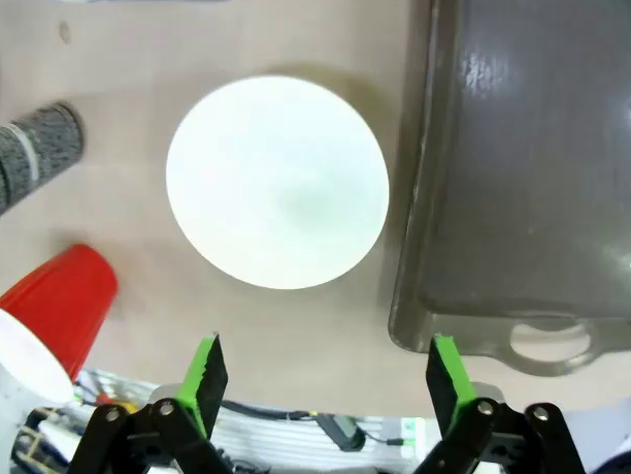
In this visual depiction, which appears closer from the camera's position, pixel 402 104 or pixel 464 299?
pixel 402 104

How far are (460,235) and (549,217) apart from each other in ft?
0.209

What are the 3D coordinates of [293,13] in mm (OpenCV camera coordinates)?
(-12, -120, 176)

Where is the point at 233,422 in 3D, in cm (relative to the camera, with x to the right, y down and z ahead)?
(-15.9, 35.9, 65.0)

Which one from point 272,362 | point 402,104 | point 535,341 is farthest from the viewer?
point 272,362

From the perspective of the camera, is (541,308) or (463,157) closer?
(463,157)

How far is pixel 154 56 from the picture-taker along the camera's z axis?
0.639ft

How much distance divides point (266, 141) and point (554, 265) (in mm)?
215

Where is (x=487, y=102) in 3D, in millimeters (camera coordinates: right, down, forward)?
(96, -75, 184)

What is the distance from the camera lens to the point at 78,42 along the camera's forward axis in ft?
0.627

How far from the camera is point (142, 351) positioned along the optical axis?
34.1 centimetres

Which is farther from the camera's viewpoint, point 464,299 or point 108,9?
point 464,299

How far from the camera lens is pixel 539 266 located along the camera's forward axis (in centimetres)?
23.3

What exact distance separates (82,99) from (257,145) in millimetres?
151

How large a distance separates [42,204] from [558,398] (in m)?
0.540

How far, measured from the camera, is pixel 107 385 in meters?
0.646

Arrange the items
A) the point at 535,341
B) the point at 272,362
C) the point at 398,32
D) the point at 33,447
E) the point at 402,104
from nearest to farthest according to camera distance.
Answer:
the point at 398,32 → the point at 402,104 → the point at 535,341 → the point at 272,362 → the point at 33,447

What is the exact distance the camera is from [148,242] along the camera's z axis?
26.7 centimetres

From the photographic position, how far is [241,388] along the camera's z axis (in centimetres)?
34.7

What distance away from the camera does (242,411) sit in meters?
0.612

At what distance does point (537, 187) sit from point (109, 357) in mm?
434

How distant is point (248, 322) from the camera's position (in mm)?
297

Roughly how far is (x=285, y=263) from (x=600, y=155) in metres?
0.210
